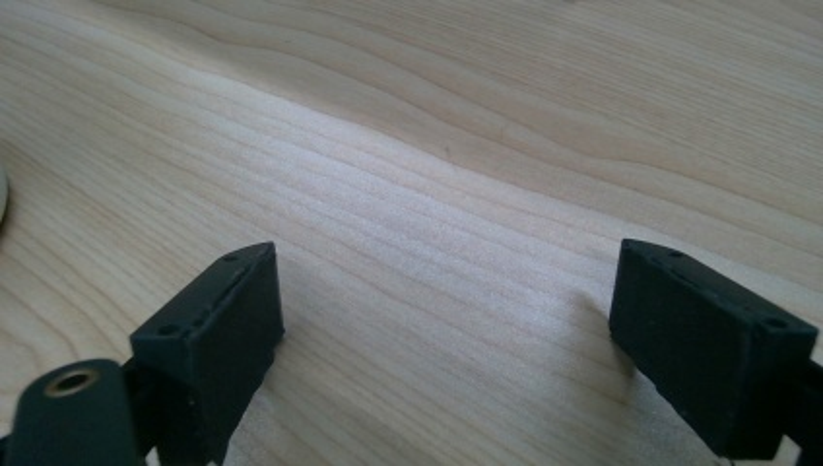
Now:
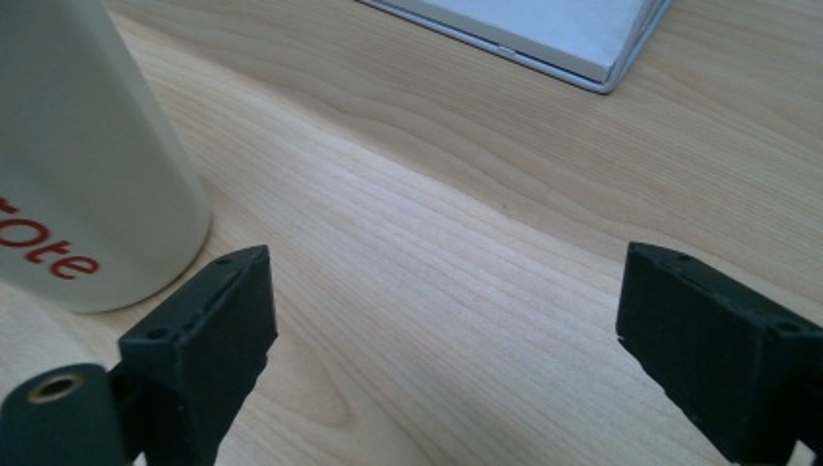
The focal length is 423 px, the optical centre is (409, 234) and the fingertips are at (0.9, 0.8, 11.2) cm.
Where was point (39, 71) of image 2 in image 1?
out of view
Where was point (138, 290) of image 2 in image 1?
out of view
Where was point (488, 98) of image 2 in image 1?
[420, 11]
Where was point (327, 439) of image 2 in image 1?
out of view
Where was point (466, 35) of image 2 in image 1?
out of view
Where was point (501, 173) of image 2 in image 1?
[441, 106]
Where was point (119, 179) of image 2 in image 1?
out of view
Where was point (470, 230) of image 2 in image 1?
[400, 186]
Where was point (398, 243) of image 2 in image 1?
[296, 214]
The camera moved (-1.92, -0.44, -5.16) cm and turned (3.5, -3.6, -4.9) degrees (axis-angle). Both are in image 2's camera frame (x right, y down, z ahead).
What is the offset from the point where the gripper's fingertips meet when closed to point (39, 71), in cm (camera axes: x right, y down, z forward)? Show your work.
Match in image 1: out of view, so can't triangulate
Depth ~ 9.3 cm
Right of the camera = (x - centre x) * depth / focal length = (39 - 409) * 9.3 / 423 = -8.1 cm
Down from the camera = (y - centre y) * depth / focal length = (71 - 234) * 9.3 / 423 = -3.6 cm
Offset = (right, down, depth) - fingertips = (-8.1, -3.6, 9.3) - (0.9, 0.8, 11.2) = (-9.0, -4.4, -1.9) cm
Between the fingers? no
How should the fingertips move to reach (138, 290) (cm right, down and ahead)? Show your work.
Match in image 1: out of view, so can't triangulate
Depth ~ 14.9 cm
Right of the camera = (x - centre x) * depth / focal length = (138 - 409) * 14.9 / 423 = -9.5 cm
Down from the camera = (y - centre y) * depth / focal length = (290 - 234) * 14.9 / 423 = 2.0 cm
Offset = (right, down, depth) - fingertips = (-9.5, 2.0, 14.9) - (0.9, 0.8, 11.2) = (-10.4, 1.2, 3.7) cm
Between the fingers? no
